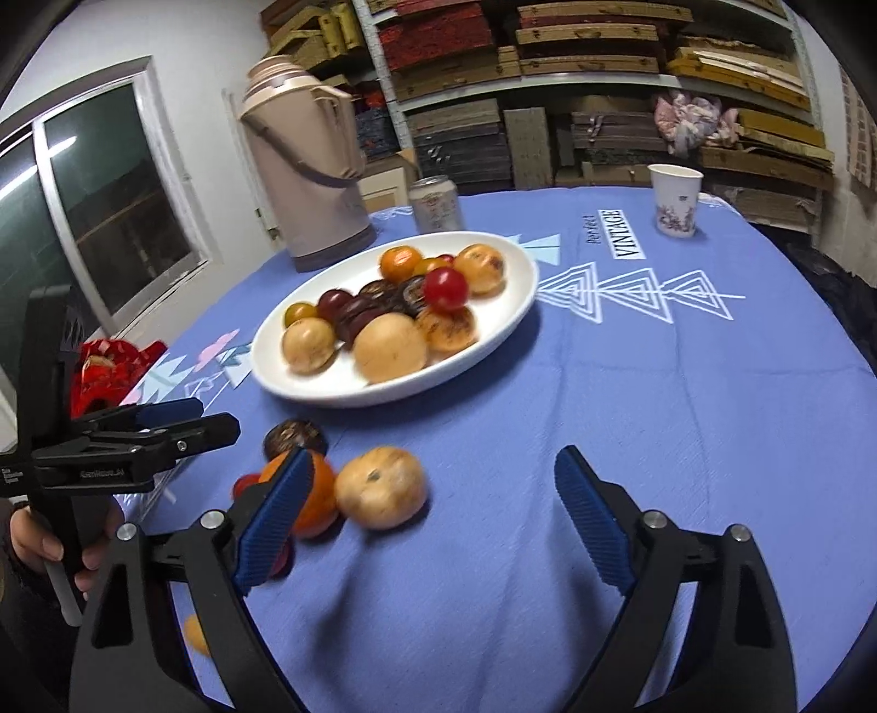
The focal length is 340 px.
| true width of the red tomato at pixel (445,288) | 29 millimeters. |
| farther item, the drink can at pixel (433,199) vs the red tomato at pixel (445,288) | The drink can. |
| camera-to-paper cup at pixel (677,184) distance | 269 millimeters. |
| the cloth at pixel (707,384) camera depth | 159 millimeters. |
